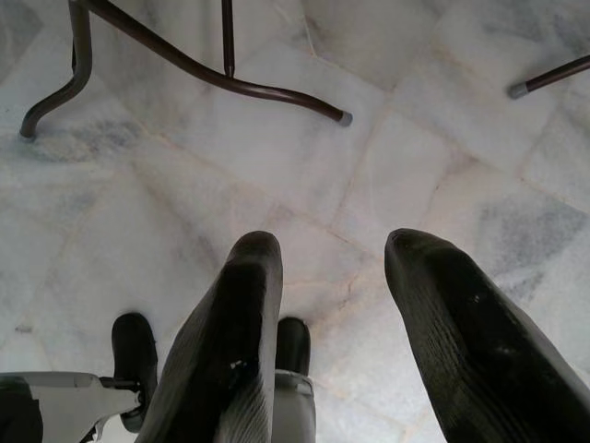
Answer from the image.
[INFO] the surface at (33, 290) camera distance: 69.1 cm
[INFO] camera depth of the surface at (308, 137): 70.9 cm
[INFO] depth at the surface at (536, 170): 68.1 cm
[INFO] the surface at (578, 264) observed depth: 65.4 cm
[INFO] the surface at (568, 186) camera distance: 67.4 cm
[INFO] the surface at (91, 229) depth from viewpoint: 70.2 cm
[INFO] est. distance the surface at (91, 229) to the surface at (33, 290): 15.3 cm
[INFO] the surface at (334, 314) camera range: 65.6 cm
